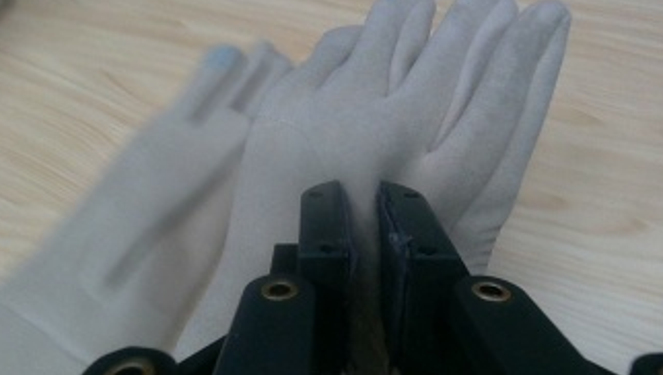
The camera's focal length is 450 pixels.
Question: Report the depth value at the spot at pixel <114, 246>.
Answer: roughly 20.7 cm

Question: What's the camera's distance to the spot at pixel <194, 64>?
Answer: roughly 27.9 cm

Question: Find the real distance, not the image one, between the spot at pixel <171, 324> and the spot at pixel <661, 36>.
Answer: roughly 31.7 cm

